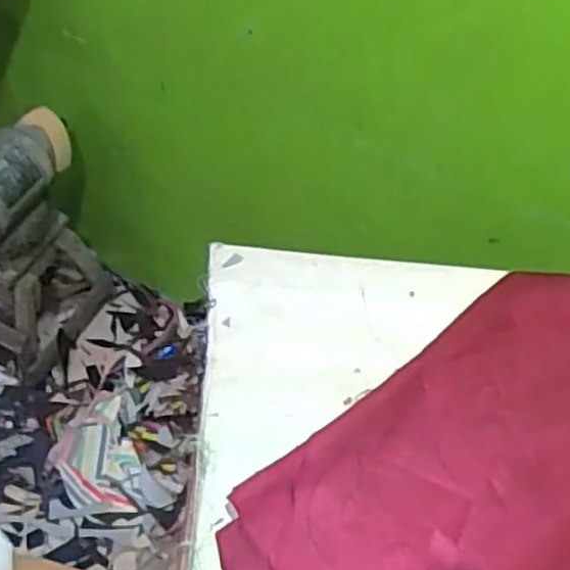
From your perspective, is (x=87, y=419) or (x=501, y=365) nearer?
(x=501, y=365)

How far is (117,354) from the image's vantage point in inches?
62.33

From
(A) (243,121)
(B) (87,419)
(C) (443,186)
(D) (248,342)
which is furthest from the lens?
(B) (87,419)

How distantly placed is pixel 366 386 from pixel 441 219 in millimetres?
526

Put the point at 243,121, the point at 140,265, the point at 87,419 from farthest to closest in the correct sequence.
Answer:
the point at 140,265, the point at 87,419, the point at 243,121

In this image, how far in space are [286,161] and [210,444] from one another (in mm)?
706

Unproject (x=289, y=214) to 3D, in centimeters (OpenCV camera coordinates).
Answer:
(0.8, -12.6, 134.8)

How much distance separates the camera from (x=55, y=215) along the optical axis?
1.337 meters

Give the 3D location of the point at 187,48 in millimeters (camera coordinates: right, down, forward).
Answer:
(-164, -395, 1275)

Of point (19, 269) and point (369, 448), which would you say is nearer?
point (369, 448)

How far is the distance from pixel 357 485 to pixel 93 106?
100.2 cm

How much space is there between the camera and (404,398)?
734 millimetres

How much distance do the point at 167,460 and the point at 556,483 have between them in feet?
2.940

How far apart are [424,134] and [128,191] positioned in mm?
645

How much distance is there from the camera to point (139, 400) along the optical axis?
152.4 cm

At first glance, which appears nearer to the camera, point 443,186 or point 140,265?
point 443,186

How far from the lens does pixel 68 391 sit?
1.509 metres

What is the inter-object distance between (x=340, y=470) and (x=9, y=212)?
77.9 centimetres

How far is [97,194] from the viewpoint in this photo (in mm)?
1558

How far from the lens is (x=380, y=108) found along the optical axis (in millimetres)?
1151

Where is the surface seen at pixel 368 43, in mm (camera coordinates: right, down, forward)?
(118, -346, 1106)

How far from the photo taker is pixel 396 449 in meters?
0.701

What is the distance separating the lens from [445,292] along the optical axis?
829mm
